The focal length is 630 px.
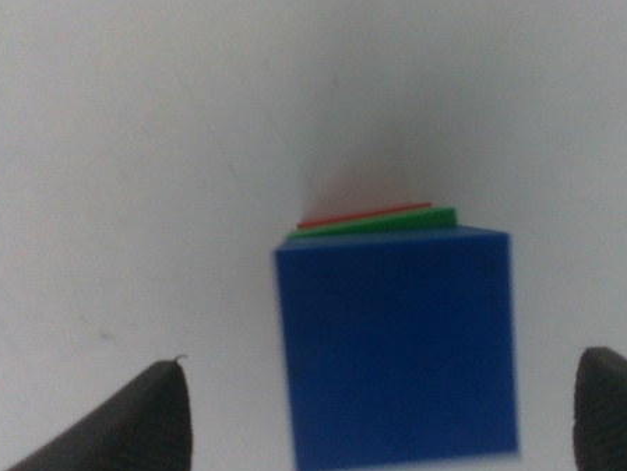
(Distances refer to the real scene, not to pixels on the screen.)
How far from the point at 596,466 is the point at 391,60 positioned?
190mm

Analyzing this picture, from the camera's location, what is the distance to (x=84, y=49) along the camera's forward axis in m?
0.258

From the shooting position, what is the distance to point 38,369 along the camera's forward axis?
0.271 metres

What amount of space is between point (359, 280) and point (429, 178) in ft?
0.404

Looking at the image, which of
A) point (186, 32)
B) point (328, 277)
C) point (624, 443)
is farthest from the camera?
point (186, 32)

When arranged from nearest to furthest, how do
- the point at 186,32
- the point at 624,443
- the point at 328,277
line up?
the point at 624,443
the point at 328,277
the point at 186,32

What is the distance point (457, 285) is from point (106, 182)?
0.165m

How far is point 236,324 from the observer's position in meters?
0.269

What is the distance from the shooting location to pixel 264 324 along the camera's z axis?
0.269m

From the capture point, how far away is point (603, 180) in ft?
0.854

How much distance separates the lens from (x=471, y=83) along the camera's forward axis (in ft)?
0.848

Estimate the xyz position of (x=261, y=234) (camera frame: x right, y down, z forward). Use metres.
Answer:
(-0.021, -0.001, 0.266)

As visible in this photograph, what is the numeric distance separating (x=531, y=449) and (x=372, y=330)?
160 millimetres

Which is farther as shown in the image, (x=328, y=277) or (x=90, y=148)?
(x=90, y=148)

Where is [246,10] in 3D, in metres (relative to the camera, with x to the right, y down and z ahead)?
(-0.026, -0.090, 0.256)

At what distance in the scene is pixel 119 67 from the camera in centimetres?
25.9

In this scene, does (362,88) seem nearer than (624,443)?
No

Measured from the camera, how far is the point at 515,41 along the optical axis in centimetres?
25.6

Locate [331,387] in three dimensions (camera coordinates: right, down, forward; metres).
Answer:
(0.004, 0.037, 0.153)

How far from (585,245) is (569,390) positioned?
2.50 inches

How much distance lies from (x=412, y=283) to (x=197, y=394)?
0.152 meters

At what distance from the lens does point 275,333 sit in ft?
0.882

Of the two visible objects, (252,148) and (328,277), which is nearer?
(328,277)
